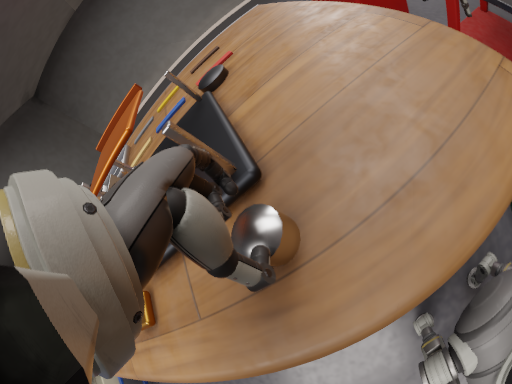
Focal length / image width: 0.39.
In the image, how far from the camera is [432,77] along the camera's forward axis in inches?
5.27

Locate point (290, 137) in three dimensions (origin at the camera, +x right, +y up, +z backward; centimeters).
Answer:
(4.0, 6.3, -22.4)

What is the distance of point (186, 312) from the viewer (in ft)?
0.729

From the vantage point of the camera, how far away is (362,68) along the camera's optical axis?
19.4cm

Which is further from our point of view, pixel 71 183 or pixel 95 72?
pixel 95 72

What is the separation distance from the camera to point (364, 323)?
116 millimetres

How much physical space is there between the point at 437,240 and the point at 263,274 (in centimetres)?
13.4

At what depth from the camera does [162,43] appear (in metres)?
4.951

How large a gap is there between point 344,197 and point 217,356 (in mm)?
221

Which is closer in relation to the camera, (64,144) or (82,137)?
(64,144)

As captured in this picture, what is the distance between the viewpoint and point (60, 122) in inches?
173.69

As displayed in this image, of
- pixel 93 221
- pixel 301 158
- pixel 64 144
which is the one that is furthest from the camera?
pixel 64 144

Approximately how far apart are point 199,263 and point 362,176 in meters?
0.149

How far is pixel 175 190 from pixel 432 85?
257 mm

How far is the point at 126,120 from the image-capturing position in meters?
0.199

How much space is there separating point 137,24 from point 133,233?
25.524 ft

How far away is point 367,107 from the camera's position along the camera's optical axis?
6.94 inches

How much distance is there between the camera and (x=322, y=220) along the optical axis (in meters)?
0.169

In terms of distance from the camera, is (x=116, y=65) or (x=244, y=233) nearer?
(x=244, y=233)

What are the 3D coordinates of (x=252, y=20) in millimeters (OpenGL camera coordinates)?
(-12, 574, -496)

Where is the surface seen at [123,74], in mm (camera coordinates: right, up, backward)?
(-4662, 4134, -5090)

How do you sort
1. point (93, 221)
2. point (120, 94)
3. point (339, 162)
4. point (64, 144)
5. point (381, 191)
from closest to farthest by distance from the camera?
point (93, 221)
point (381, 191)
point (339, 162)
point (64, 144)
point (120, 94)

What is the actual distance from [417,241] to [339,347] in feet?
0.350
